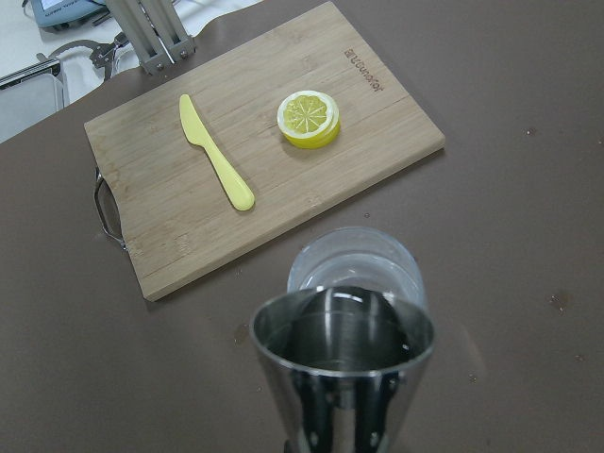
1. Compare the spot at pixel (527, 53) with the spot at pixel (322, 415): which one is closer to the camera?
The spot at pixel (322, 415).
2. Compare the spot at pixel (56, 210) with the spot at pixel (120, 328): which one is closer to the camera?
The spot at pixel (120, 328).
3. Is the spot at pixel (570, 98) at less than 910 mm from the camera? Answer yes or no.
Yes.
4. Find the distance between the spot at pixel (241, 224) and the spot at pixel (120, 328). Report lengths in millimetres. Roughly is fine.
153 mm.
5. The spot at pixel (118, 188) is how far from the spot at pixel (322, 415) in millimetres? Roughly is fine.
366 mm.
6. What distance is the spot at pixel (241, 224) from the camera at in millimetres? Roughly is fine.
426 mm.
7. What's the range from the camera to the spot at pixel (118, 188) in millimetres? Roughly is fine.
465 mm.
